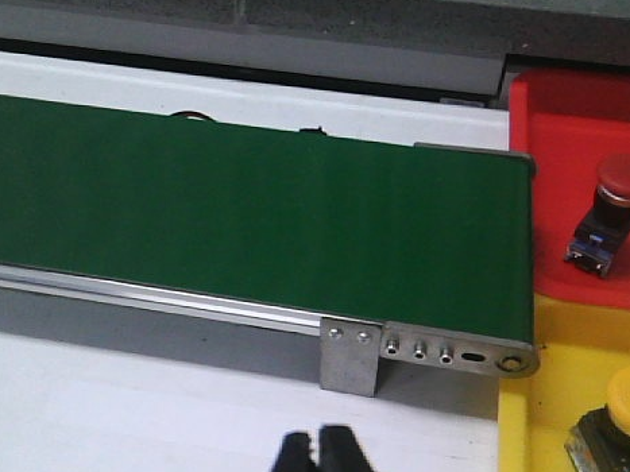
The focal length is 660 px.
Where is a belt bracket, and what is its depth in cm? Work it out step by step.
Location: (352, 360)
Edge pixels: (320, 353), (377, 360)
Size in pixels = sqrt((377 - 320)^2 + (360 - 353)^2) = 57 px
Physical size: about 3.3 cm
Distance = focal length * physical size / size in pixels = 660 * 3.3 / 57 = 38.2 cm
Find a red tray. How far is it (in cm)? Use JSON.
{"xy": [559, 181], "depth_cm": 51.6}
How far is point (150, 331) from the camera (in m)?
0.432
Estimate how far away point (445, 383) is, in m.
0.404
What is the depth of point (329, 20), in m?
0.545
